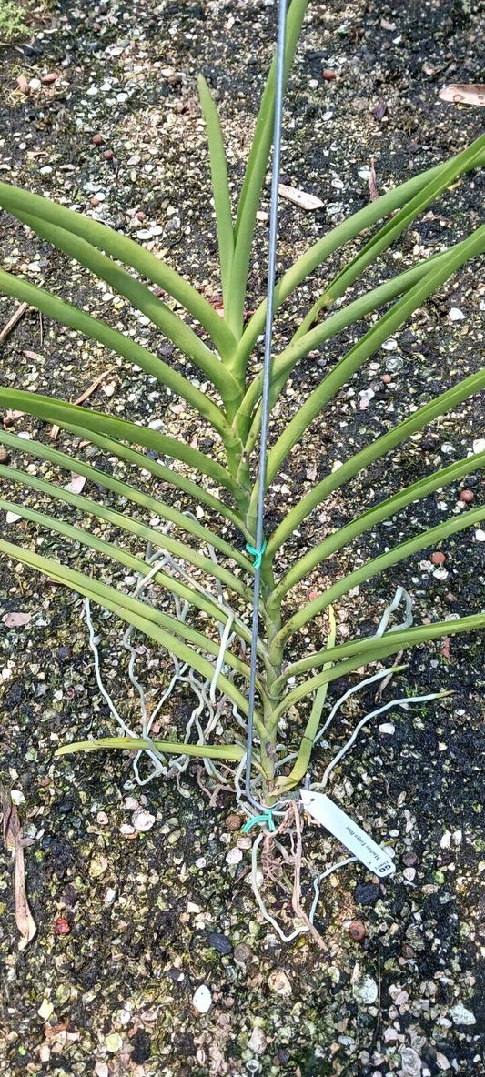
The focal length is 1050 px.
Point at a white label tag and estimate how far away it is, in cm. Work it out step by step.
Pixel: (347, 832)
Opposite edges: (301, 790), (392, 873)
Apparent span = sqrt((392 - 301)^2 + (873 - 790)^2) = 123 px
Real span ≈ 10.5 cm
Depth = focal length * real span / apparent span = 1050 * 10.5 / 123 = 89.6 cm
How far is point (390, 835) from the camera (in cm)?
91.0
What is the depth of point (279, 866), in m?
0.89
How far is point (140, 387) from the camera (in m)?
1.22
